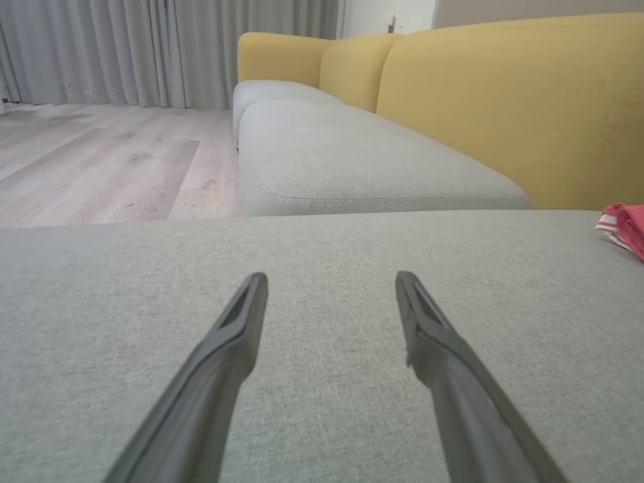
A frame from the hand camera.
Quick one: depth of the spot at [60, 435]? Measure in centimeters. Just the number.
12.8

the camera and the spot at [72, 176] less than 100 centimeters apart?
no

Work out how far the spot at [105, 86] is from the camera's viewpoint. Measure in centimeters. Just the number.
300.5

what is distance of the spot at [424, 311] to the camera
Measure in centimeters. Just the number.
8.4

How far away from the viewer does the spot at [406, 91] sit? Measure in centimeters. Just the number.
124.3

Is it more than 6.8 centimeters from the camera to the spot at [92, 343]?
yes

